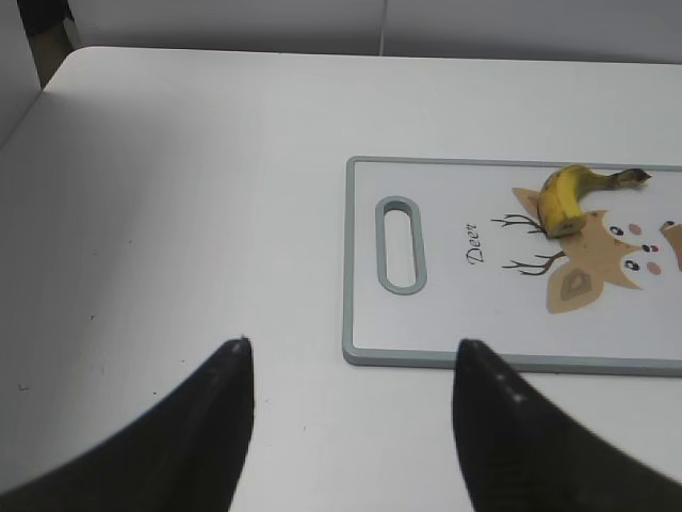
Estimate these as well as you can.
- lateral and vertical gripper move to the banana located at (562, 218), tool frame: 0.18 m right, then 0.06 m down
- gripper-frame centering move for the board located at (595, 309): 0.19 m right, then 0.12 m down
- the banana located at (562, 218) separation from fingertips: 0.37 m
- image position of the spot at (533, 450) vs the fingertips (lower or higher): lower
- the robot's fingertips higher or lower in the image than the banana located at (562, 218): lower
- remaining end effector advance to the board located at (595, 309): 0.27 m
